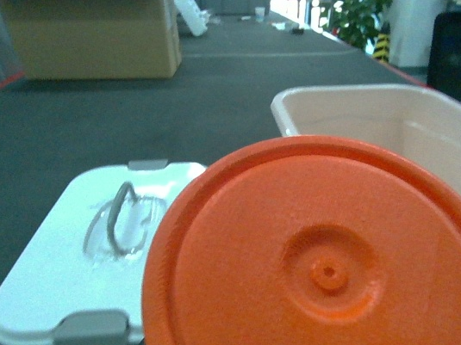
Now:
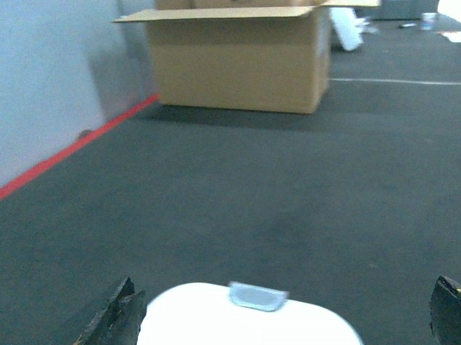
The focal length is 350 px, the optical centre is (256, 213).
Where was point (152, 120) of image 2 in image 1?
[22, 92]
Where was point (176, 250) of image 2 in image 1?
[79, 160]
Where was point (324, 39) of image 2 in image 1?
[171, 17]
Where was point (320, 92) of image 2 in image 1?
[176, 62]
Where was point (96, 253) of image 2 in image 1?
[9, 171]
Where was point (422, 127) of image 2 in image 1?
[254, 80]
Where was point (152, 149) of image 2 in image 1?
[32, 110]
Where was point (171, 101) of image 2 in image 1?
[38, 76]
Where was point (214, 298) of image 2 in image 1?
[118, 169]
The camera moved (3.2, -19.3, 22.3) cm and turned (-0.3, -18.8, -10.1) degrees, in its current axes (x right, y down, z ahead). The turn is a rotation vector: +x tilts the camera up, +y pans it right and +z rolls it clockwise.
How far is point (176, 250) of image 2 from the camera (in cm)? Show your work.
In image 1: (79, 160)
Lens distortion: small
With the camera's turn undone = (79, 160) rotated by (0.3, 18.8, 10.1) degrees = (217, 145)
Parallax in y = 145 − 250 = -105 px
Pixels from centre = 145 − 213 = -68 px
Depth = (focal length × move down − pixels from centre × move ahead) / parallax = (350 × (-19.3) − (-68) × 22.3) / (-105) = (-6755 − (-1516.4)) / (-105) = -5238.6 / (-105) = 49.9 cm
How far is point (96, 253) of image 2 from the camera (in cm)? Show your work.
In image 1: (9, 171)
Lens distortion: small
With the camera's turn undone = (9, 171) rotated by (0.3, 18.8, 10.1) degrees = (161, 148)
Parallax in y = 148 − 253 = -105 px
Pixels from centre = 148 − 213 = -65 px
Depth = (focal length × move down − pixels from centre × move ahead) / parallax = (350 × (-19.3) − (-65) × 22.3) / (-105) = (-6755 − (-1449.5)) / (-105) = -5305.5 / (-105) = 50.5 cm
